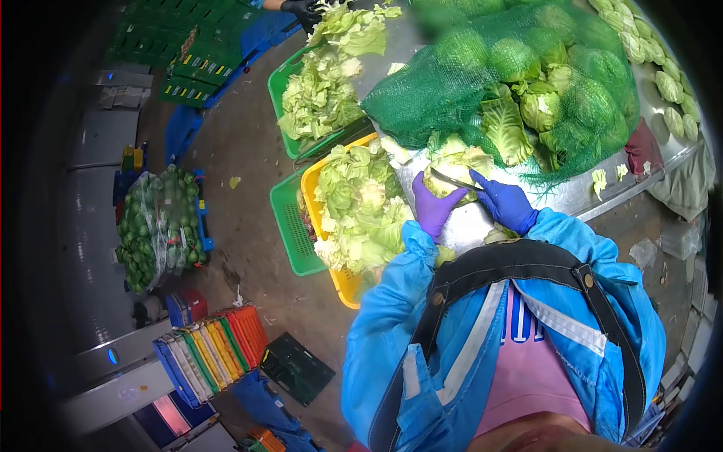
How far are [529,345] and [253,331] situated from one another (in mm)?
2098

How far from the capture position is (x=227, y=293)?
1.948 m

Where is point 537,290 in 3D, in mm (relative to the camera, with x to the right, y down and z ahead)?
(176, 52, 196)

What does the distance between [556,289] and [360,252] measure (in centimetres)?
58.0

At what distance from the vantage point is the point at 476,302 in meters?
0.216

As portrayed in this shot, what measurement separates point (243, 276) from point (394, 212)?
170.9cm

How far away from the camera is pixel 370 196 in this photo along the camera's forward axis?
663mm

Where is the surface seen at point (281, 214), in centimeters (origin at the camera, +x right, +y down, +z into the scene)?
(-51.6, -15.0, 124.7)

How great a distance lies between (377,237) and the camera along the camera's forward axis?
63.1 centimetres

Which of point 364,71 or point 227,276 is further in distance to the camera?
point 227,276

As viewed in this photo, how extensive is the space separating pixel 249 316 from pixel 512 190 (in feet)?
6.763

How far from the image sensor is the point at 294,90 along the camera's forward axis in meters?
0.792

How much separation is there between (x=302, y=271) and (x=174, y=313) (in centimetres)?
215.4

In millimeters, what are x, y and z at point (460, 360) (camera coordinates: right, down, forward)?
(76, 102, 170)

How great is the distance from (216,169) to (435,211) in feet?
6.872

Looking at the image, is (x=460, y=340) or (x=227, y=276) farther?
(x=227, y=276)

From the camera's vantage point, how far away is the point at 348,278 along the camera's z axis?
90.9 centimetres

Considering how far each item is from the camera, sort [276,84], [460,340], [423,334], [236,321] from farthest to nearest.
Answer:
[236,321]
[276,84]
[423,334]
[460,340]

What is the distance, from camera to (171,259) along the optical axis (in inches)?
58.79

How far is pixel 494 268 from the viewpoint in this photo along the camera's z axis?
0.236 metres

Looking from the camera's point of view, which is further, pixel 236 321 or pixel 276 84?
pixel 236 321

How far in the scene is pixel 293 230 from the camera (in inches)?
51.00

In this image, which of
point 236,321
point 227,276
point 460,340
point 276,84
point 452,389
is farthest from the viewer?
point 227,276
